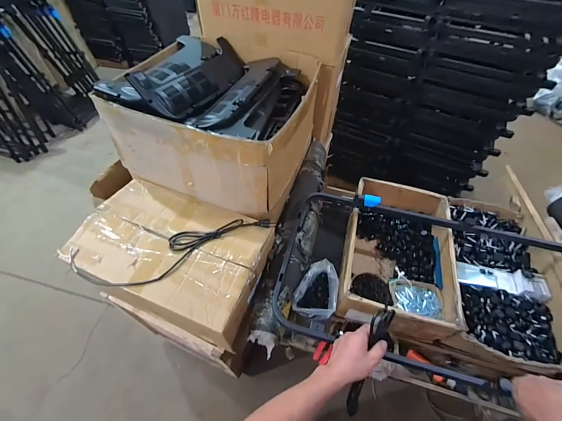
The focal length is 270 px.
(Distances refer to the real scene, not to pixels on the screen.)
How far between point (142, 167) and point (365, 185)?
0.831 m

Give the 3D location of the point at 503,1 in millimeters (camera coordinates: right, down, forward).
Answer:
(889, -837, 1063)

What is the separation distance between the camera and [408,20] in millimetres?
1236

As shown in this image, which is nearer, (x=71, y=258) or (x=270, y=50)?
(x=71, y=258)

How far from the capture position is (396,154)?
168.2 centimetres

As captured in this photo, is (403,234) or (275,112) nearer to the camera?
(275,112)

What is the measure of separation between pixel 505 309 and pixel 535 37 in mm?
1120

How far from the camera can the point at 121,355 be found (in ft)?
5.679

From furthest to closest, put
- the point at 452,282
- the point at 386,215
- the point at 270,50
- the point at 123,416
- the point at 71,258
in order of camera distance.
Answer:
the point at 123,416, the point at 386,215, the point at 270,50, the point at 452,282, the point at 71,258

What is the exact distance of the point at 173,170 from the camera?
84.9 cm

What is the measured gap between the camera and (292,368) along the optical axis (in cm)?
132.2

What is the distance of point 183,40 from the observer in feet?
3.327

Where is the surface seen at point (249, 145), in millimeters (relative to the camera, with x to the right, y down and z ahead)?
(-78, -161, 662)

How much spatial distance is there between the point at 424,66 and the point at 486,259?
96.5 cm

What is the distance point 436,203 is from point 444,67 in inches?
29.34

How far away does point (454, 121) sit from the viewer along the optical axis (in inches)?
56.51

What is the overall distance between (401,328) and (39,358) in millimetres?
1897

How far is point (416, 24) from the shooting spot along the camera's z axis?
3.996 feet

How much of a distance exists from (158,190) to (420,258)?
3.240ft

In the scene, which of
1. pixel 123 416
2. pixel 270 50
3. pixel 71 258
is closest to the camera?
pixel 71 258

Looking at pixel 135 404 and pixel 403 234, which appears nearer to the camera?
pixel 403 234

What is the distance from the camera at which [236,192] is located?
2.715 ft

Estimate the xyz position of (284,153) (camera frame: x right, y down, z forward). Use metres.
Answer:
(0.010, -0.167, 0.770)
